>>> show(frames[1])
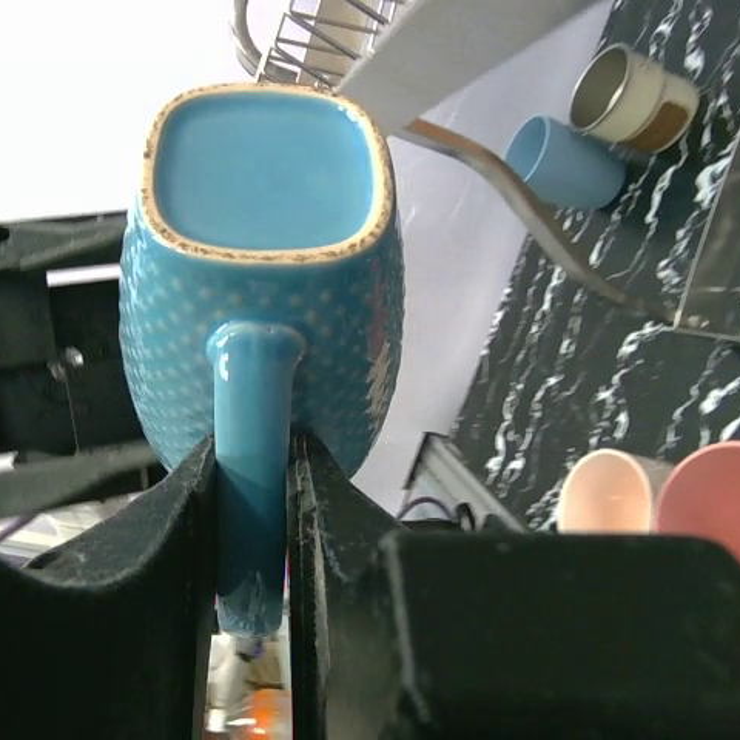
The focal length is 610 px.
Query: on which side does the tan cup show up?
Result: right
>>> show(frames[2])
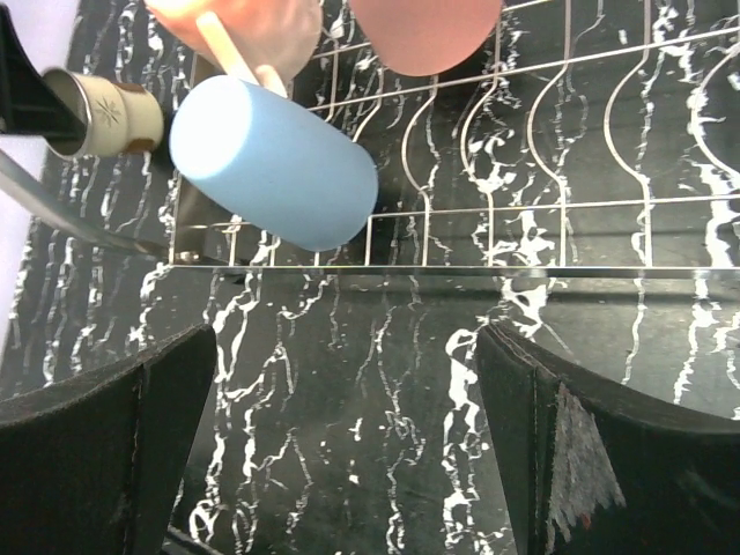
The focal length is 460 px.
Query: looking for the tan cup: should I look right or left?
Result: left
